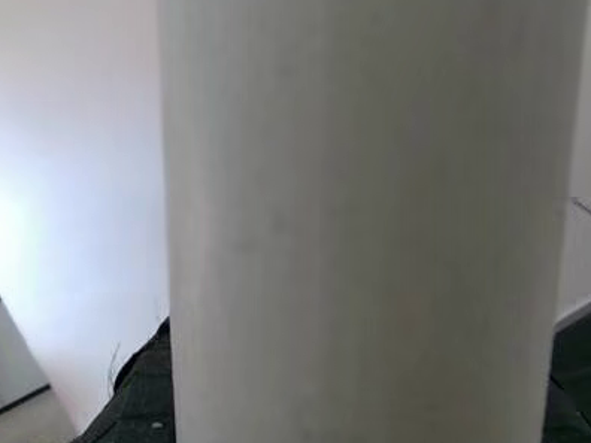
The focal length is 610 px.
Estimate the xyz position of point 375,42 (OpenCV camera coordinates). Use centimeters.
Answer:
(0.6, -1.4, 5.0)

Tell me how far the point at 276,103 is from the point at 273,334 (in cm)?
2.0

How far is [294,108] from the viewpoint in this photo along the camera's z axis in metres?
0.052

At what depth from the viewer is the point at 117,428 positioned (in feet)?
0.213

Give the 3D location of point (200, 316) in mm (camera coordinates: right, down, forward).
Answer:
(-9, 9, 55)

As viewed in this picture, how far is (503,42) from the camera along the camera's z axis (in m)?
0.052

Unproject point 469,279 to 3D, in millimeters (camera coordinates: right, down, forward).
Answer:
(16, 5, 55)

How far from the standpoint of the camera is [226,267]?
0.180ft

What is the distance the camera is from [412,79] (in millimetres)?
51

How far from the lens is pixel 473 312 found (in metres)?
0.055

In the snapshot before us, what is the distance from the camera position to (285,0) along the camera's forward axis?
0.051 metres

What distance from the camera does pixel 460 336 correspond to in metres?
0.055

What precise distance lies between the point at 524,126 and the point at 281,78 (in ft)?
0.071

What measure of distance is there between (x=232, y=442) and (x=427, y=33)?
3.9 cm

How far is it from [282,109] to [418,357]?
0.081 ft

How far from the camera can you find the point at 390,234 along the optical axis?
0.053 meters
